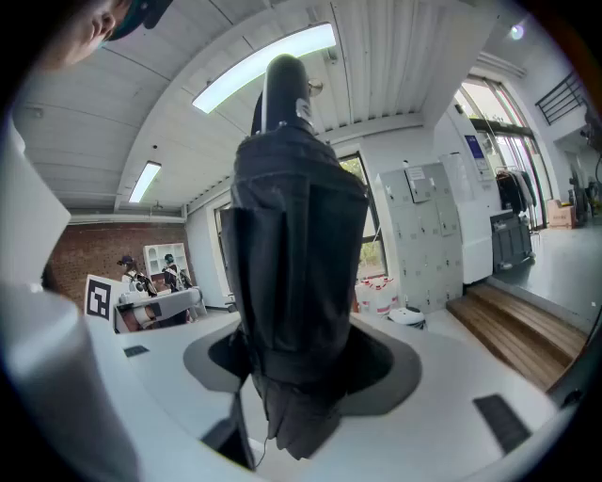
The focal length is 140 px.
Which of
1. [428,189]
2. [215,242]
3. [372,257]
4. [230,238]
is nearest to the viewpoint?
[230,238]

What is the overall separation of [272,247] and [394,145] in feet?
8.901

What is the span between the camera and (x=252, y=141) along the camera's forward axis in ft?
0.201

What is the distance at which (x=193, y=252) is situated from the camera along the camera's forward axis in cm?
336.2

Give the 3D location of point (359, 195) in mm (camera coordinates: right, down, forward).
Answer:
(28, -23, 65)

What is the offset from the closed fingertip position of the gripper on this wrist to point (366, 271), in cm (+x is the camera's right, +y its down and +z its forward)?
(114.2, 48.1, 226.4)

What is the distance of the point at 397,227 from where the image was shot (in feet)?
4.831

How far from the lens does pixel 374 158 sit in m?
1.881

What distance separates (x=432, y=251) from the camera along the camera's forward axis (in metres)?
1.349

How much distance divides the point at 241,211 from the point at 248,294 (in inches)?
1.53

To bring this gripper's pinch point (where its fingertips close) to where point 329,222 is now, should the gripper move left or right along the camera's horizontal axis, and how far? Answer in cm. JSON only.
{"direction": "right", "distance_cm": 1.9}

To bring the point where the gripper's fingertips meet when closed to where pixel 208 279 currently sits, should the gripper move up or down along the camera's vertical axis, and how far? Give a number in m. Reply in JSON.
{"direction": "down", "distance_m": 0.921}

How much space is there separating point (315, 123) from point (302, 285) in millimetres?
2461

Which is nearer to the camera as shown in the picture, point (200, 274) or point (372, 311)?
point (372, 311)

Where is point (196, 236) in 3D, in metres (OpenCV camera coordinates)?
(-2.830, -0.127, 3.274)

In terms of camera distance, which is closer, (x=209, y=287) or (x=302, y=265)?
(x=302, y=265)

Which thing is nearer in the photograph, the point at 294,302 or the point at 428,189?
the point at 294,302

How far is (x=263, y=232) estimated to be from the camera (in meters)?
0.062

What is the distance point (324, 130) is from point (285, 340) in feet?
8.705

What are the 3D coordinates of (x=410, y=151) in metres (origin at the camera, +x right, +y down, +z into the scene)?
(1.699, -1.422, 1.687)

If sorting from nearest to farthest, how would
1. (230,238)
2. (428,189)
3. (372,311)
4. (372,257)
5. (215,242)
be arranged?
1. (230,238)
2. (428,189)
3. (372,311)
4. (372,257)
5. (215,242)

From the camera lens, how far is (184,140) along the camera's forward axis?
135.6cm

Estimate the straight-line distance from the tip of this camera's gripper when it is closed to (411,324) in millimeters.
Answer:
1778

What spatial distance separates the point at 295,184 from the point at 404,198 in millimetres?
1871

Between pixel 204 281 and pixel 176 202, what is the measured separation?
2.177m

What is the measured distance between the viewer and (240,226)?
0.061 metres

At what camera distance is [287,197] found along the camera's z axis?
0.202 feet
